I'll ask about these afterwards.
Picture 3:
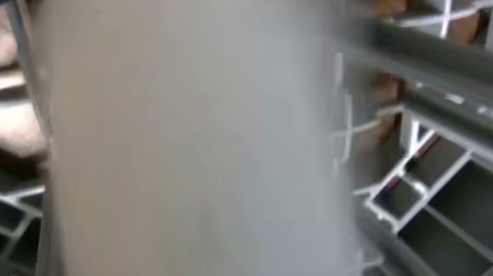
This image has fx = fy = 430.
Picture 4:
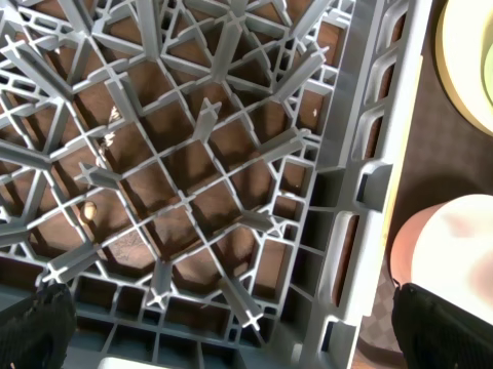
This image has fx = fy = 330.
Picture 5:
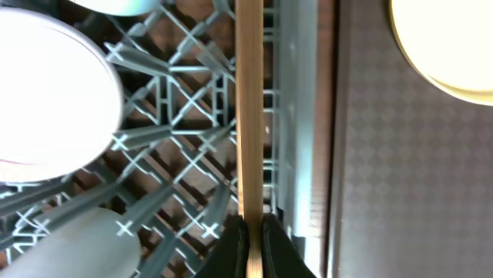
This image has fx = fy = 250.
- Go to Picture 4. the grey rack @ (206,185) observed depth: 26.1 cm
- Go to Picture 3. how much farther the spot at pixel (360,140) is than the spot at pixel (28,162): 4.8 cm
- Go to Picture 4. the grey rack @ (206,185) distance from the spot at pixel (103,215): 8.3 cm
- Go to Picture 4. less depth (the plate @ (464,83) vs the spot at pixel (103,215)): The spot at pixel (103,215)
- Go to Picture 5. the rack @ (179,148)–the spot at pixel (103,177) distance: 7.2 cm
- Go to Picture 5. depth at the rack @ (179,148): 23.5 cm
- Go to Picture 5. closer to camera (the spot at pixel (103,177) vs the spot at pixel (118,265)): The spot at pixel (118,265)
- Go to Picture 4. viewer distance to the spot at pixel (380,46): 23.6 cm
